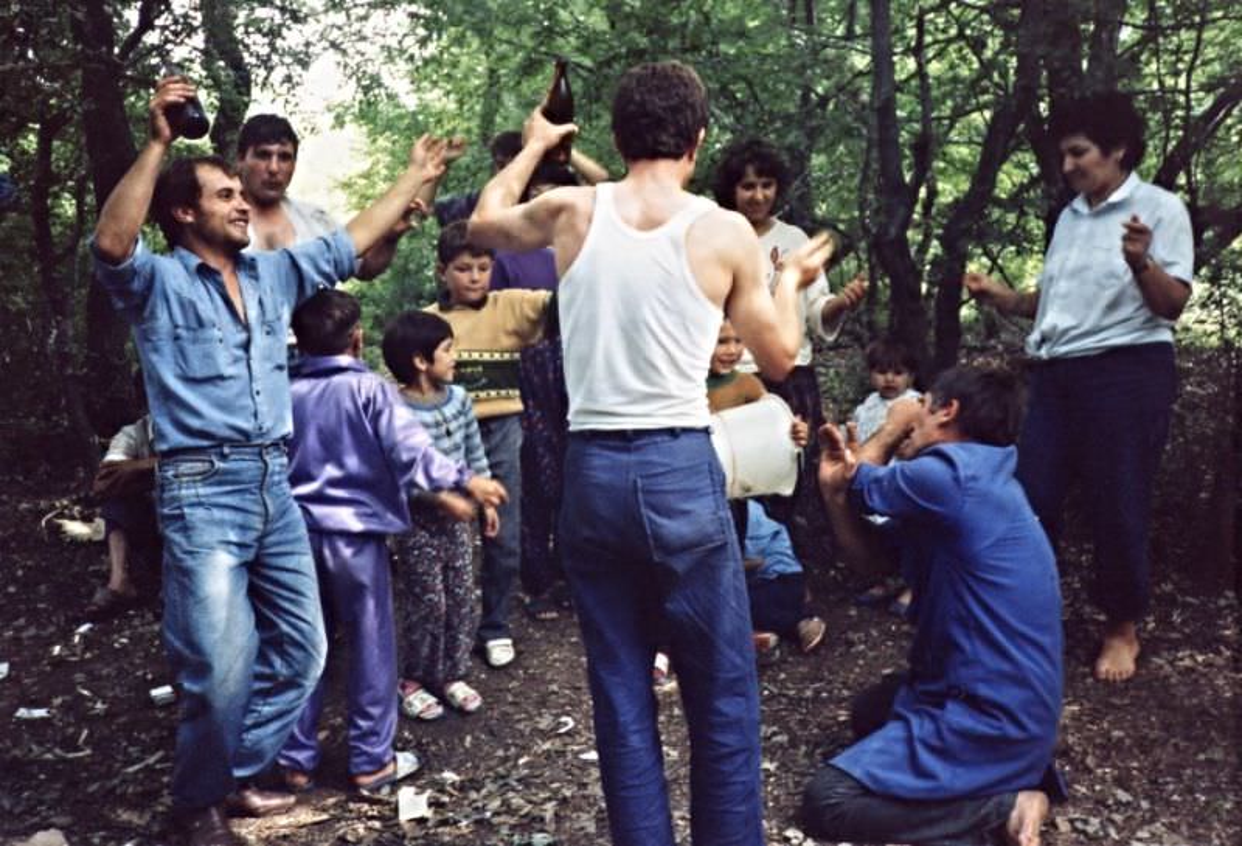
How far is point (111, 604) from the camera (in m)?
5.609
